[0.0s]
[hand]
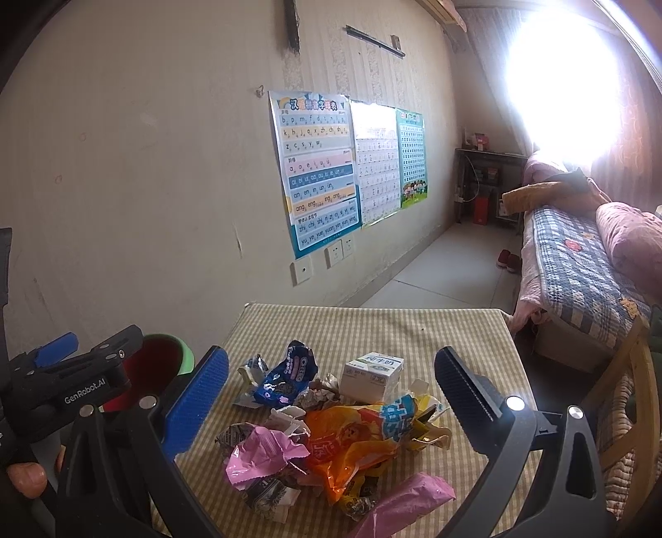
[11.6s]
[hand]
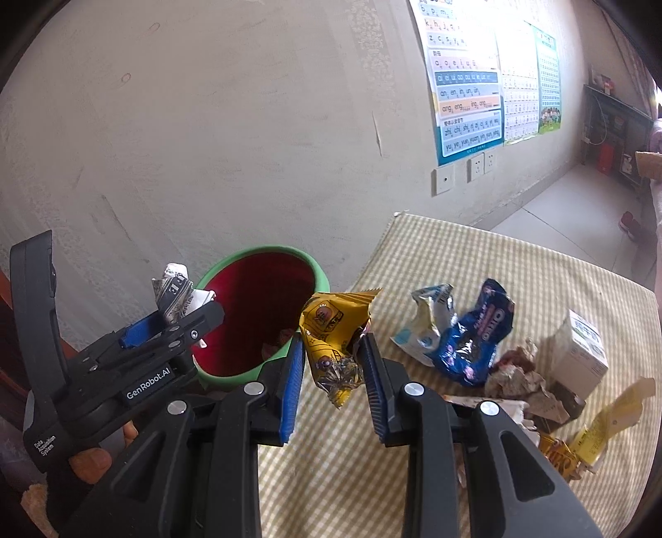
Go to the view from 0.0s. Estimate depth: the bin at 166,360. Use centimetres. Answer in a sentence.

I'd estimate 45.9 centimetres.

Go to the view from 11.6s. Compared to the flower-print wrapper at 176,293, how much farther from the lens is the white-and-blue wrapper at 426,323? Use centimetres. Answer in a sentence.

The gap is 8.1 centimetres.

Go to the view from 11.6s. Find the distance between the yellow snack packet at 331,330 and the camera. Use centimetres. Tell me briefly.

Around 12.1 centimetres.

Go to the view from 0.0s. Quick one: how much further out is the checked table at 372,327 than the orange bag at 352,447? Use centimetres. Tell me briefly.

25.6 centimetres behind.

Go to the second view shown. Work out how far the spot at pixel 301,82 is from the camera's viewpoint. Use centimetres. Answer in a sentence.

The depth is 38.3 centimetres.

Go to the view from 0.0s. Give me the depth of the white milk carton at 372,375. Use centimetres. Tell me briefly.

25.8 centimetres from the camera.

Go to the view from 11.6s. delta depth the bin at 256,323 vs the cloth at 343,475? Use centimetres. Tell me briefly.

Close to 32.2 centimetres.

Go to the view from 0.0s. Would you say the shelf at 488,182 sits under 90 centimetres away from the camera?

No

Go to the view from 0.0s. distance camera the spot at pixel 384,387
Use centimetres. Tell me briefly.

About 24.8 centimetres from the camera.

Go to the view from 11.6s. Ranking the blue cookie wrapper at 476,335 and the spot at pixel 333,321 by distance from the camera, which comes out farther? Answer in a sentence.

It would be the blue cookie wrapper at 476,335.

